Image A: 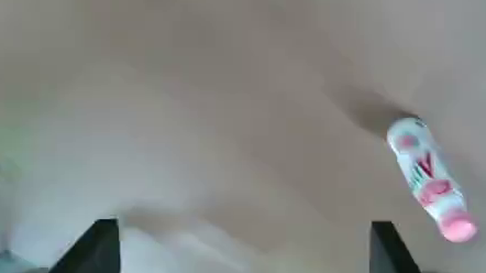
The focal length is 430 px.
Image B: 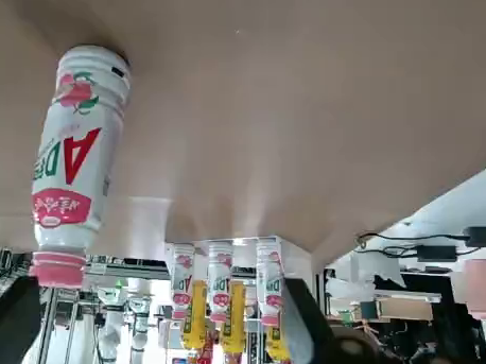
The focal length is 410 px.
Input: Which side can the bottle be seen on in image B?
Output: Left
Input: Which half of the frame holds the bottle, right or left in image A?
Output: Right
